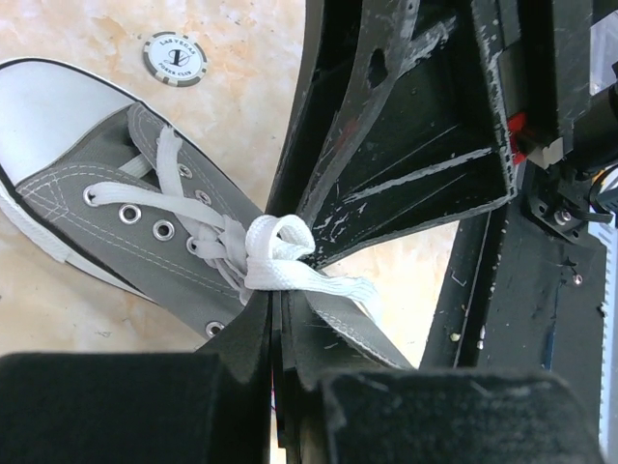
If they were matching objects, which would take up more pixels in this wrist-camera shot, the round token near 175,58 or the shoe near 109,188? the shoe
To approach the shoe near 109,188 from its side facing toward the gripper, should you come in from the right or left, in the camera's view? right
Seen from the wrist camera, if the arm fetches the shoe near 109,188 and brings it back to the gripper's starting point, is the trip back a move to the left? no
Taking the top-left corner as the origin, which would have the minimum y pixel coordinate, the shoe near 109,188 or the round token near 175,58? the round token
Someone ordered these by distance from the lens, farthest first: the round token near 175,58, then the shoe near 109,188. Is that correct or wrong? correct
